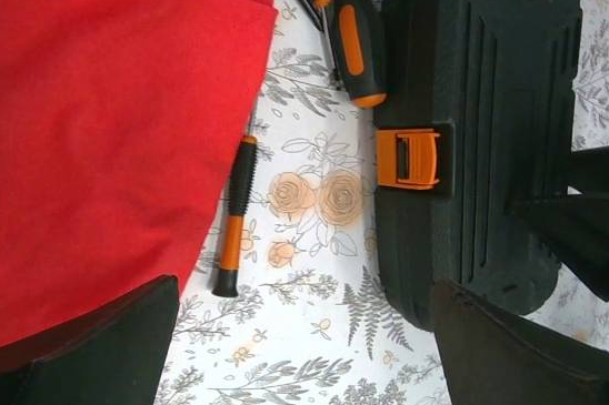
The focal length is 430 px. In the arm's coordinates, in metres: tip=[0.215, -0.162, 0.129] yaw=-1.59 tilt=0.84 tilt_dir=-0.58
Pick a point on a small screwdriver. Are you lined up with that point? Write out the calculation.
Small screwdriver: pixel (232, 225)
Spot straight below the gripper: (206, 234)
Gap right in the picture ≈ 0.017 m
Gap up in the picture ≈ 0.002 m
Picture right, in the arm's axes = (cos(yaw), sin(yaw)) = (cos(-1.59), sin(-1.59)) = (-0.019, -1.000)
Picture up, in the arm's axes = (-sin(yaw), cos(yaw)) = (1.000, -0.019)
Move = gap right * picture right + gap up * picture up = 0.017 * (-0.019, -1.000) + 0.002 * (1.000, -0.019) = (0.002, -0.017) m
New position = tip + move = (0.215, -0.162) + (0.002, -0.017) = (0.217, -0.179) m
Length of the move = sqrt(0.002^2 + (-0.017)^2) = 0.017 m
Lined up (within 0.02 m)? 0.017 < 0.02, so yes
